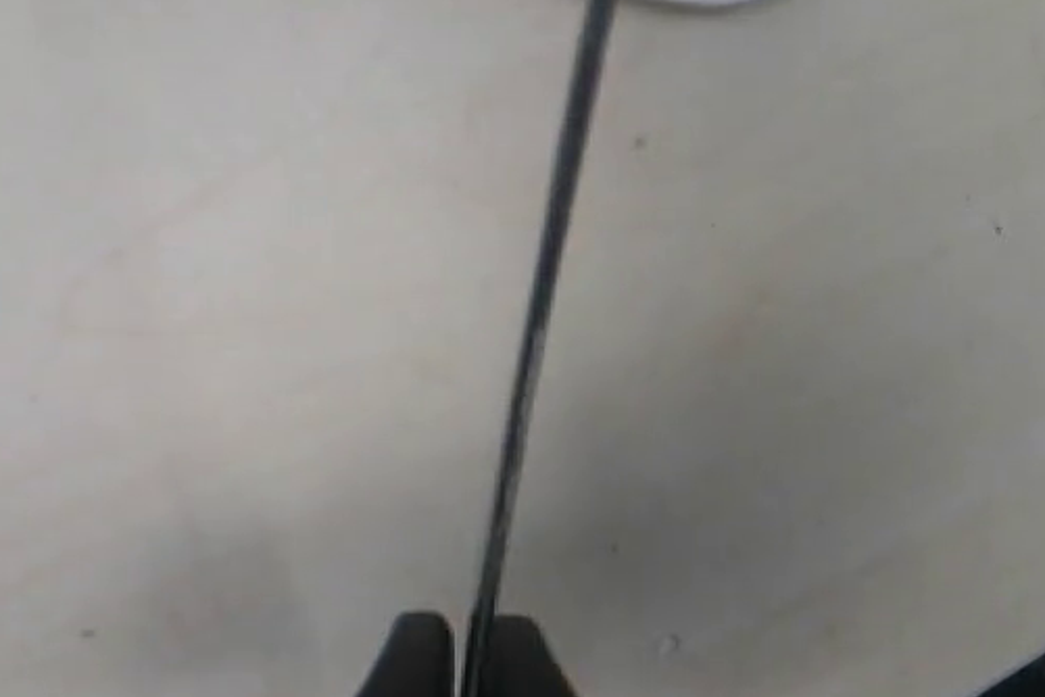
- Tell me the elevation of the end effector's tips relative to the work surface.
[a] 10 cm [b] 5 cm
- b
